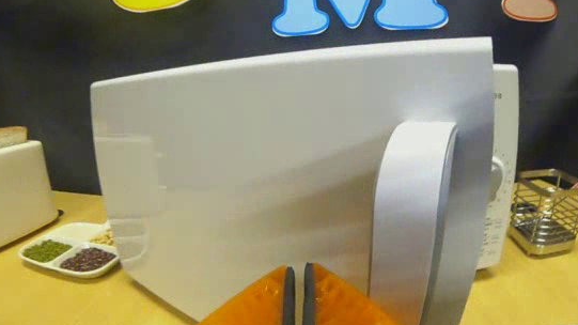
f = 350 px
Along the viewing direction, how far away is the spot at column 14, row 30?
64.5 centimetres
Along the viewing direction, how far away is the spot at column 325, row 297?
12.1 centimetres
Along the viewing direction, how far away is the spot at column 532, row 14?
51.8 centimetres
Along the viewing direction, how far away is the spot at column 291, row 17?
60.2 centimetres
